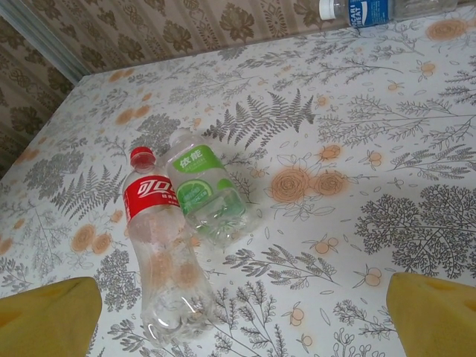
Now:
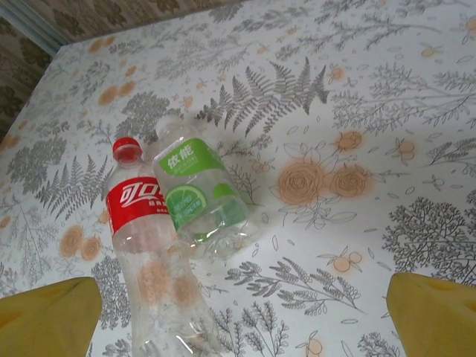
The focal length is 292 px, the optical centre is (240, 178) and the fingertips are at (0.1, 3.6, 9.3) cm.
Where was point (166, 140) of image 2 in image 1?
[179, 147]
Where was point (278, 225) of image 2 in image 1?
[270, 218]
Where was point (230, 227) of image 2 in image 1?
[230, 216]
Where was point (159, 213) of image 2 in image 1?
[170, 204]
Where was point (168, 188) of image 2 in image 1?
[179, 183]
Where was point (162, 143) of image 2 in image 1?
[175, 149]
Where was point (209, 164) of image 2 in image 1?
[215, 164]
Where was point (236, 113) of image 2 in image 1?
[238, 131]
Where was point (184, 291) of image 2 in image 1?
[187, 274]
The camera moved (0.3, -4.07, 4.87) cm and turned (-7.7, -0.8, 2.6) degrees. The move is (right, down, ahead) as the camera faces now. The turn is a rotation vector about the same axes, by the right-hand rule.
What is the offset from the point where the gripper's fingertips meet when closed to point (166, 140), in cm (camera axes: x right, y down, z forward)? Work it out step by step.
Same point in image 1: (179, 147)
Lens distortion: small
With the camera's turn undone = (179, 147) rotated by (7.7, 0.8, -2.6) degrees = (180, 109)
Disparity in y = 109 - 140 = -31 px
Pixels from centre = 109 - 178 = -69 px
Depth = (focal length * move down - pixels from centre * move ahead) / disparity = (292 * (-4.07) - (-69) * 4.87) / (-31) = (-1188.44 - (-336.03)) / (-31) = -852.41 / (-31) = 27.5 cm
Right of the camera = (x - centre x) * depth / focal length = (166 - 240) * 27.5 / 292 = -7.0 cm
Down from the camera = (y - centre y) * depth / focal length = (140 - 178) * 27.5 / 292 = -3.6 cm
From the fingertips = (right, down, depth) - fingertips = (-7.0, -3.6, 27.5) - (0.1, 3.6, 9.3) = (-7.1, -7.2, 18.2) cm
Would the fingertips close on that exact spot? no
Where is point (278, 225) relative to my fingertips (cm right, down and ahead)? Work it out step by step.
Same point in image 1: (270, 218)
Lens distortion: small
With the camera's turn undone = (270, 218) rotated by (7.7, 0.8, -2.6) degrees = (275, 177)
Disparity in y = 177 - 225 = -48 px
Pixels from centre = 177 - 178 = -1 px
Depth = (focal length * move down - pixels from centre * move ahead) / disparity = (292 * (-4.07) - (-1) * 4.87) / (-48) = (-1188.44 - (-4.87)) / (-48) = -1183.57 / (-48) = 24.7 cm
Right of the camera = (x - centre x) * depth / focal length = (278 - 240) * 24.7 / 292 = 3.2 cm
Down from the camera = (y - centre y) * depth / focal length = (225 - 178) * 24.7 / 292 = 4.0 cm
From the fingertips = (right, down, depth) - fingertips = (3.2, 4.0, 24.7) - (0.1, 3.6, 9.3) = (3.1, 0.4, 15.4) cm
Would the fingertips close on that exact spot? no
